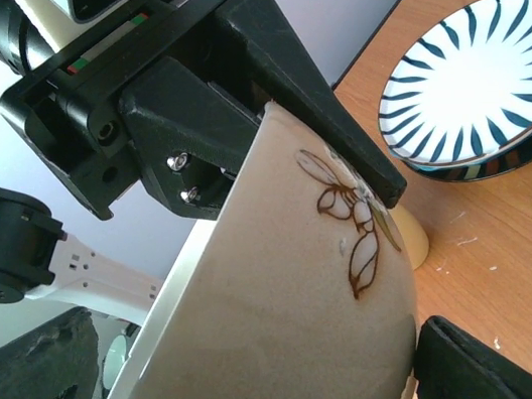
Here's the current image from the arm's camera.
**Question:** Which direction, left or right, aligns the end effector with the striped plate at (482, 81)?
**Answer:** right

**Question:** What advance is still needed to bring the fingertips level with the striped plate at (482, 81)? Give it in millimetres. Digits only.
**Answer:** 341

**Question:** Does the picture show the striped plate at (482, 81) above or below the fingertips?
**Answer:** above

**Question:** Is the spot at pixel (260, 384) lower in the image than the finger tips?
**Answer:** yes

